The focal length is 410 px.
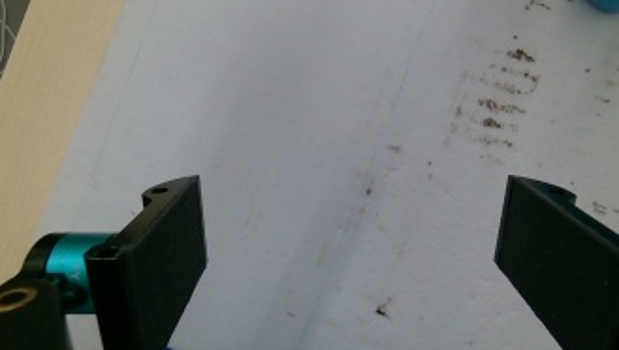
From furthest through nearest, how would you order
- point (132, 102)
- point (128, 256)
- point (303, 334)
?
point (132, 102) > point (303, 334) > point (128, 256)

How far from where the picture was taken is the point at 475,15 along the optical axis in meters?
0.257

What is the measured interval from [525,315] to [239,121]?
0.218 meters

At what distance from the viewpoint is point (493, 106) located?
0.252 m

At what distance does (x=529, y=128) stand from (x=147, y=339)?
246 millimetres

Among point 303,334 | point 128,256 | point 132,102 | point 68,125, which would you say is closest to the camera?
point 128,256

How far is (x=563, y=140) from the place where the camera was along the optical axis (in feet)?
0.802

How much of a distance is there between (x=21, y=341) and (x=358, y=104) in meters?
0.231

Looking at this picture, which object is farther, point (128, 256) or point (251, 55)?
point (251, 55)

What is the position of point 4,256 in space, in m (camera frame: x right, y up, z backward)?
(-0.237, -0.064, -0.317)

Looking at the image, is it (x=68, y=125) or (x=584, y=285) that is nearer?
(x=584, y=285)

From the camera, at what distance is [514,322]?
241 millimetres

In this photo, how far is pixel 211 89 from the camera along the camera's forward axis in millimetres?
280

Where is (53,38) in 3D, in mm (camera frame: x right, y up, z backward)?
(-200, 106, -325)

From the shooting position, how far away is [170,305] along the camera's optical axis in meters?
0.085

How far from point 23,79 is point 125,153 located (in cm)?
12.1

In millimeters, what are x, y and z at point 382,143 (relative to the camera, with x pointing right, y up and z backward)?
(47, 20, -260)

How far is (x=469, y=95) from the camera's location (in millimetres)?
254

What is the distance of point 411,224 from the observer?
10.02 inches

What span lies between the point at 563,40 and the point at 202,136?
0.236 m

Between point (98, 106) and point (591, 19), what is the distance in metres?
0.326

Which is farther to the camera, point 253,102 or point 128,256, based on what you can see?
point 253,102

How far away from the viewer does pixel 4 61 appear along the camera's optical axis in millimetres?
1066
